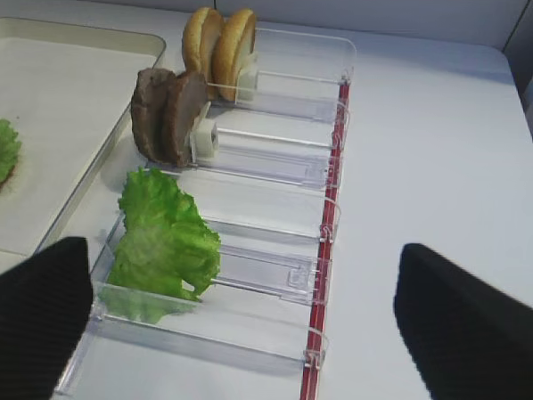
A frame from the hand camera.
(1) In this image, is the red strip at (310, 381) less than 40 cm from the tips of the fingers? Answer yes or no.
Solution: Yes.
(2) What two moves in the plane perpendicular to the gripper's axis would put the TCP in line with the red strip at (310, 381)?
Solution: 4.3 cm right / 17.9 cm down.
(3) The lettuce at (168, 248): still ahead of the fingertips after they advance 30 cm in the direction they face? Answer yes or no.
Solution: No.
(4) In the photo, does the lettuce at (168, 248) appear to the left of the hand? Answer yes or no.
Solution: Yes.
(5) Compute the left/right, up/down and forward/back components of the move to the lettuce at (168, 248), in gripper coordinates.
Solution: 5.7 cm left / 9.6 cm down / 16.4 cm forward.
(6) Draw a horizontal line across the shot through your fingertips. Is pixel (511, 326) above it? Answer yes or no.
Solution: No.
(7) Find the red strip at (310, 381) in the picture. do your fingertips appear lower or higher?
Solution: Higher.
